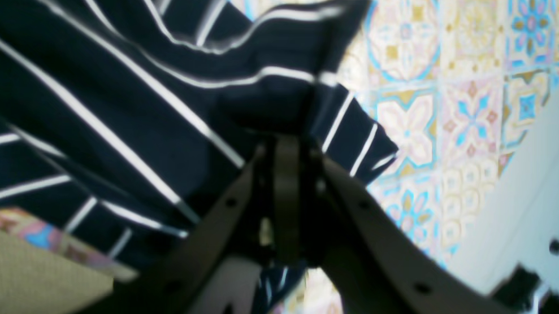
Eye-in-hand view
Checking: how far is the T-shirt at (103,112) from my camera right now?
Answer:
Approx. 16.9 cm
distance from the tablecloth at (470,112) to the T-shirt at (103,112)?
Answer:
Approx. 32.3 cm
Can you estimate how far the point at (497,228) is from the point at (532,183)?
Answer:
Approx. 8.1 cm
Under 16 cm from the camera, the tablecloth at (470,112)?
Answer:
No
